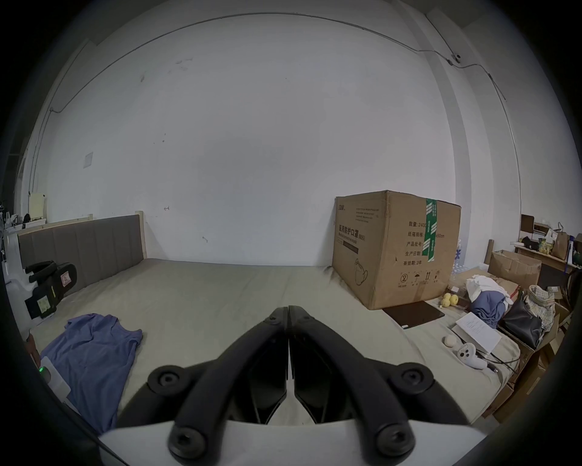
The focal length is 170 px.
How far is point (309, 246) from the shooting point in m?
1.210

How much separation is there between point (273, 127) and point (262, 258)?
3.035 feet

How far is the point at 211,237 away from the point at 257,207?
1.303 feet

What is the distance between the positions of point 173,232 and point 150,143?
79.1 cm

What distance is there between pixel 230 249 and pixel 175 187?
24.66 inches

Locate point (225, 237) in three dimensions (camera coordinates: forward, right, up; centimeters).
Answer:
(115.1, -46.0, -2.7)

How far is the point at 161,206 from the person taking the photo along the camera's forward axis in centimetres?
106.8

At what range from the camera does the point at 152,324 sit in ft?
1.377

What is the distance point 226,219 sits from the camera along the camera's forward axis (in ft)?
3.718

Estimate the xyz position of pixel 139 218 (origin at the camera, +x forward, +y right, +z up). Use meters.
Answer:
(1.019, -1.199, 0.119)

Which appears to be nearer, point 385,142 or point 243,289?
point 243,289

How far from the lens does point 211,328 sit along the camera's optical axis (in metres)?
0.487

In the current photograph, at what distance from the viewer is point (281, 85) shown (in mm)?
1003

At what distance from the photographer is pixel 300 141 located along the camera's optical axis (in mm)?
1091

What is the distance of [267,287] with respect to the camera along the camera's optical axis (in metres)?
0.842

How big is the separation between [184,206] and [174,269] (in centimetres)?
45.9

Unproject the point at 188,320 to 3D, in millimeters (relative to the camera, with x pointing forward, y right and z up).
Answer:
(498, -368, -314)

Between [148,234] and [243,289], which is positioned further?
[148,234]

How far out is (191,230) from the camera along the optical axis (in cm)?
111.9

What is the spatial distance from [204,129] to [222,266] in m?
0.999

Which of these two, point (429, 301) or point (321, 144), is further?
point (321, 144)

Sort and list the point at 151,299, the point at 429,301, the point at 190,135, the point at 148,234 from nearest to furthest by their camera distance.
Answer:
the point at 151,299 → the point at 429,301 → the point at 190,135 → the point at 148,234

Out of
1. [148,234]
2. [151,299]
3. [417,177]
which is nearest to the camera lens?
[151,299]
